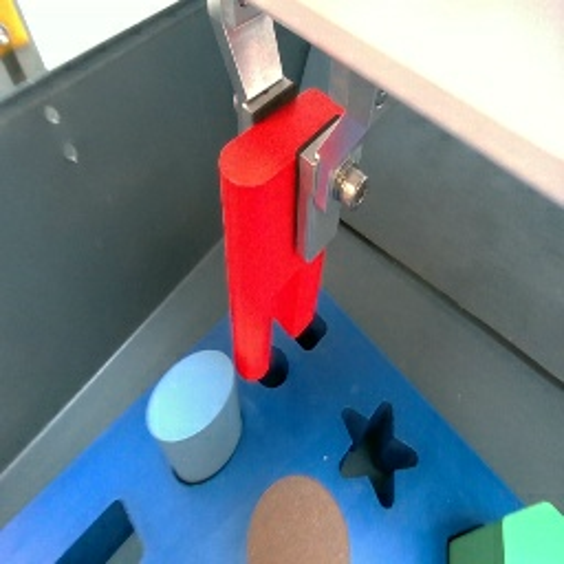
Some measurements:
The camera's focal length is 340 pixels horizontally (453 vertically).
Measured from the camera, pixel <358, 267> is 32.4cm away.
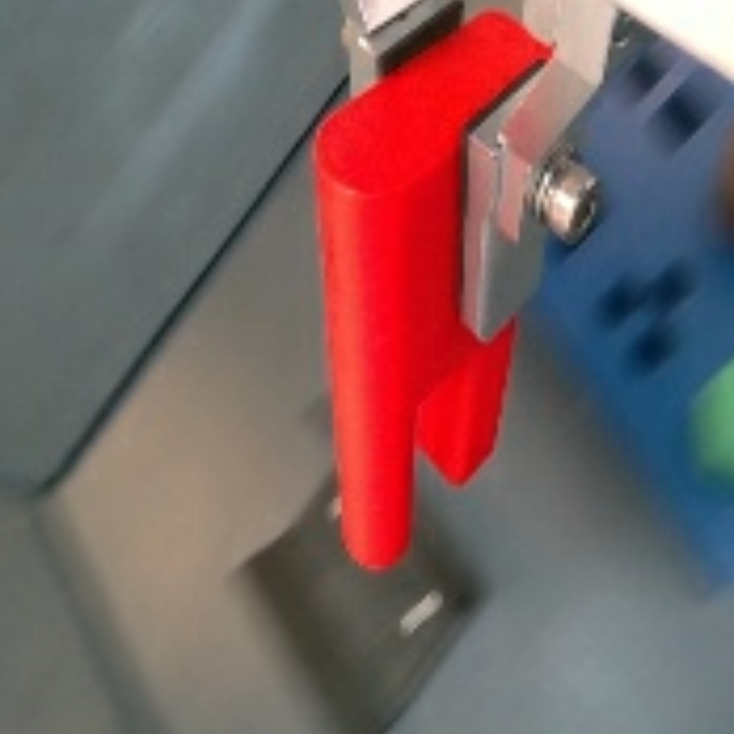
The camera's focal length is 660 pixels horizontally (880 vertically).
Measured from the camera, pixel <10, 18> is 47.2cm away.
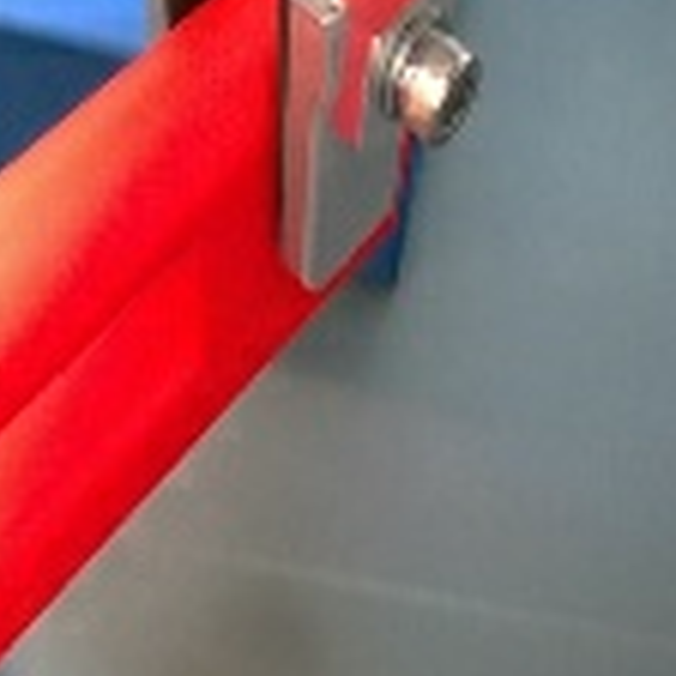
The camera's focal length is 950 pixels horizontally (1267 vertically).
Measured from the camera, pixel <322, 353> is 26.9cm away.
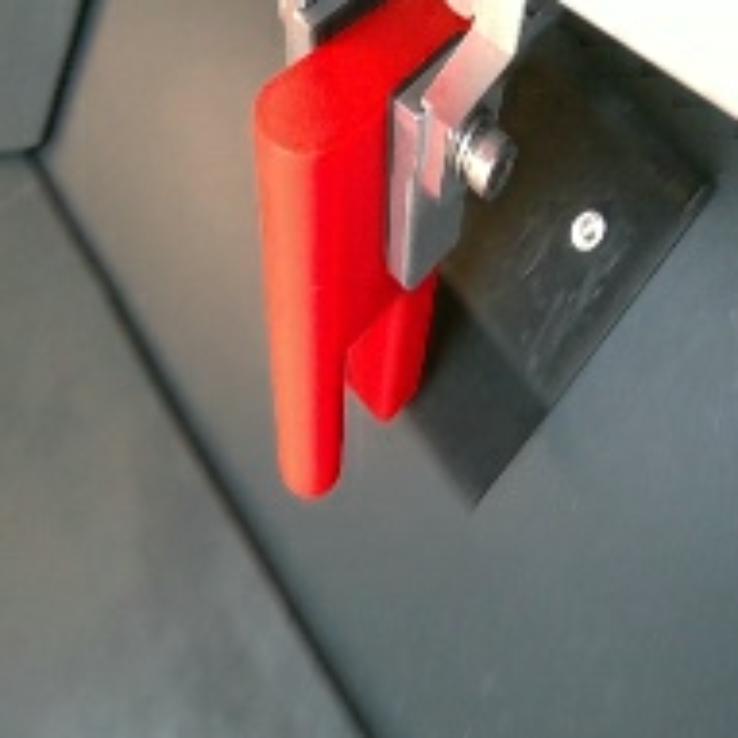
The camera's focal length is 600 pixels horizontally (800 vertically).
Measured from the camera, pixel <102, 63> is 32.6cm away.
